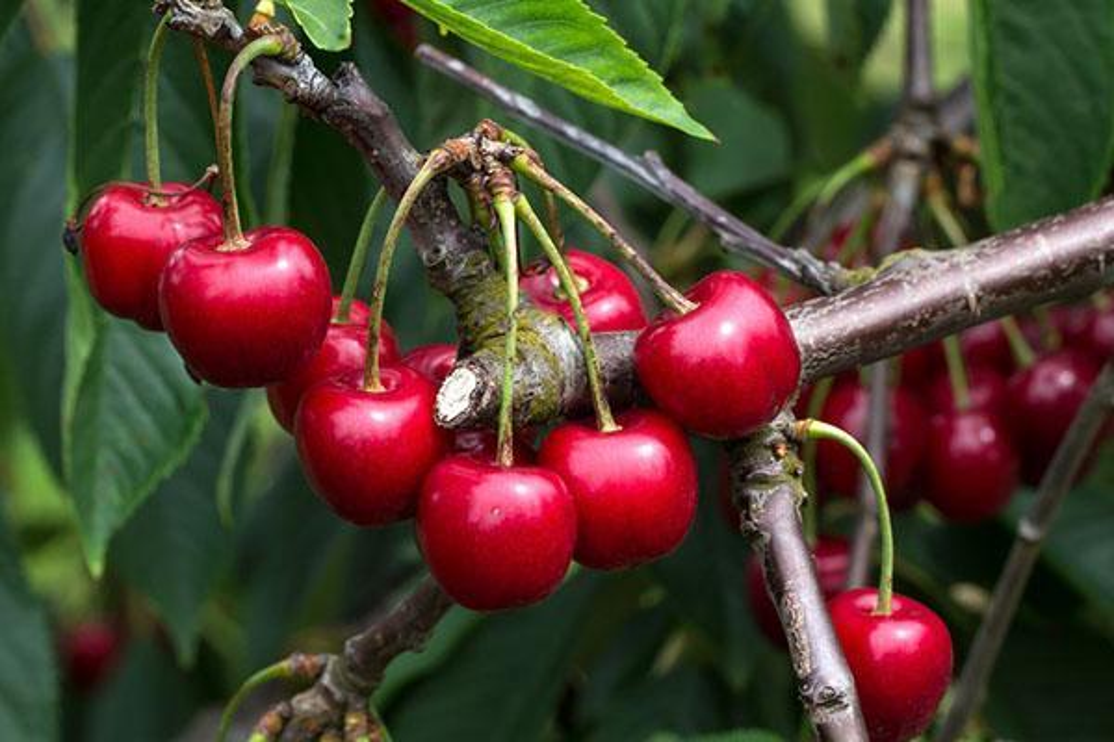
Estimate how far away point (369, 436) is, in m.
0.65
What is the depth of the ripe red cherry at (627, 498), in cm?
65.1
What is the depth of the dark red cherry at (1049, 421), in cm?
83.2
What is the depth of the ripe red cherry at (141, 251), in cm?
67.2
